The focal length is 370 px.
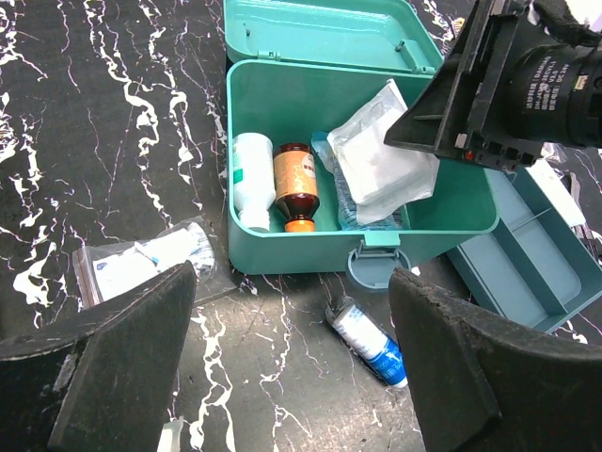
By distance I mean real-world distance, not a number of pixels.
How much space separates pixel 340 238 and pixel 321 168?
0.536 feet

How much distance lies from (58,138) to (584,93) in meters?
0.43

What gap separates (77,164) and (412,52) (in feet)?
1.20

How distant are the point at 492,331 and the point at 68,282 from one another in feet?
1.15

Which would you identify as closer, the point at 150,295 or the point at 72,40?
the point at 150,295

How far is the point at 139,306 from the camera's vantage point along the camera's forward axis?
0.10 metres

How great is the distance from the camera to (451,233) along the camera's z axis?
28.5 cm

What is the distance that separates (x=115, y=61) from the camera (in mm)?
423

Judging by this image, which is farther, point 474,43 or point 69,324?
point 474,43

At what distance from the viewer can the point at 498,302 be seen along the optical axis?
374 mm

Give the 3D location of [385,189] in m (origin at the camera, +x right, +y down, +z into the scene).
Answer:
(0.083, -0.035, 0.337)

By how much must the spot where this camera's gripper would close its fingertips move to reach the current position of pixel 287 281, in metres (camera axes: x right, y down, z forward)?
(-0.005, 0.033, 0.219)

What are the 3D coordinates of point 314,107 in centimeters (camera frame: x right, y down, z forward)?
(2.0, -11.8, 36.0)

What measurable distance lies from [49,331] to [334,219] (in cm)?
33.0

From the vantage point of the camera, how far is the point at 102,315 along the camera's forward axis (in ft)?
0.30

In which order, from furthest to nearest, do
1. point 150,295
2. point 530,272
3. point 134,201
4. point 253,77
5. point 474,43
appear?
1. point 530,272
2. point 134,201
3. point 253,77
4. point 474,43
5. point 150,295

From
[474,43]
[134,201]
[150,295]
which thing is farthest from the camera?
[134,201]

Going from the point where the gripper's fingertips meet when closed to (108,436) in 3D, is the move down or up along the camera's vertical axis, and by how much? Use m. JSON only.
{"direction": "down", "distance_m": 0.028}

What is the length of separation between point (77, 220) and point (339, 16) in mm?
359

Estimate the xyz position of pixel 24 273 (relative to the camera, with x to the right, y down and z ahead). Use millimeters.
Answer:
(-238, 40, 322)

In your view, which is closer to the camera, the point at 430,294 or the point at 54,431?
the point at 54,431

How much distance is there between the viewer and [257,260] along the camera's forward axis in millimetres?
307

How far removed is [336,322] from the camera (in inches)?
13.44

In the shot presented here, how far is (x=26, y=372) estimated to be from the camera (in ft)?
0.19

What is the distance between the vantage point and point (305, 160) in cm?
36.9

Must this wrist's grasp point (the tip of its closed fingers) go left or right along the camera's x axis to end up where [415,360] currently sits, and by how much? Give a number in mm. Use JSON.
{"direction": "right", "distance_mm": 40}

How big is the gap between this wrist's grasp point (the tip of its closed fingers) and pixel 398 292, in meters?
0.04
